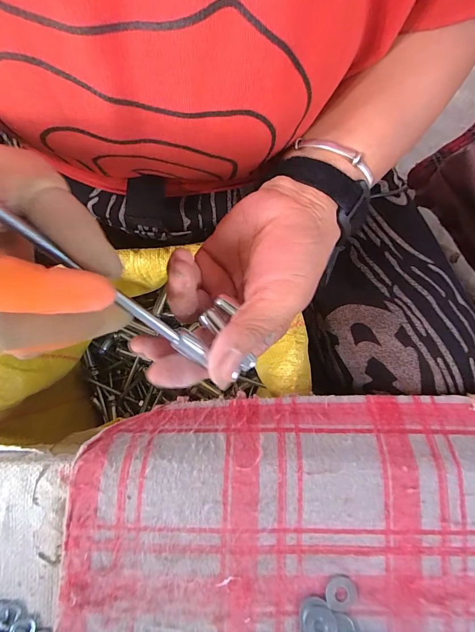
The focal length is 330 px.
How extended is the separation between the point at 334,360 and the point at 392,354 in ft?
0.174

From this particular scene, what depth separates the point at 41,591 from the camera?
0.667 feet

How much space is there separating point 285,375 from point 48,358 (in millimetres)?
239

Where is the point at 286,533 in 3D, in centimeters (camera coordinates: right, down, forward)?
(3.0, 13.3, 20.3)

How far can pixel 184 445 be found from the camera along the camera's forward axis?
0.718 ft

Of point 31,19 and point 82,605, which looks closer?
point 31,19

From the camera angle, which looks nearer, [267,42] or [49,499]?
[267,42]

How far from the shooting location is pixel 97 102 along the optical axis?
17.6 cm

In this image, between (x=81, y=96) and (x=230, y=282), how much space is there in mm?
131

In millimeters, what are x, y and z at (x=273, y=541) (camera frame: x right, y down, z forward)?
(22, 138, 202)

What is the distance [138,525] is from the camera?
7.98 inches

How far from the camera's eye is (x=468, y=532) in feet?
0.662

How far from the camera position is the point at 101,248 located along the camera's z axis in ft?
0.508

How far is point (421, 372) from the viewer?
262mm

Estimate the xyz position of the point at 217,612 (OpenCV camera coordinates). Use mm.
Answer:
(-12, 175, 196)

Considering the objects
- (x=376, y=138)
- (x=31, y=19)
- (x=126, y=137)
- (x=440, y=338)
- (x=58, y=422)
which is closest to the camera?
(x=31, y=19)

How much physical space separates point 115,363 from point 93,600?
0.290 m

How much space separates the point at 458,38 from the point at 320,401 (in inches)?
10.37

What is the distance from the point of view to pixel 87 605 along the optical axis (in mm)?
195

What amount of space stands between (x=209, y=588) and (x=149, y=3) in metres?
0.307

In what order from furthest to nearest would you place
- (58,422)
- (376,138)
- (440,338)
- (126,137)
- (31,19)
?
1. (58,422)
2. (440,338)
3. (376,138)
4. (126,137)
5. (31,19)

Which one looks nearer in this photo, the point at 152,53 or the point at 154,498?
the point at 152,53

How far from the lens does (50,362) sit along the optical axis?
337mm
